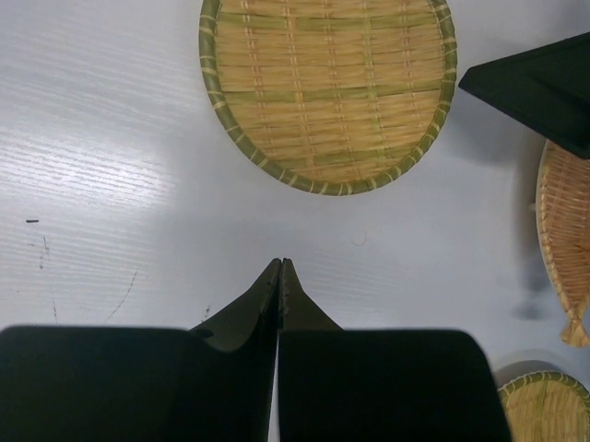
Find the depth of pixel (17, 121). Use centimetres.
Roughly 20.4 centimetres.

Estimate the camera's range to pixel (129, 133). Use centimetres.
Roughly 22.2 centimetres.

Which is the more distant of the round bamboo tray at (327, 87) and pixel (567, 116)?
The round bamboo tray at (327, 87).

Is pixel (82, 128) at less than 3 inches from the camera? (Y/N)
N.

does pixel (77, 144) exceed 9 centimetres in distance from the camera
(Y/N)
Y.

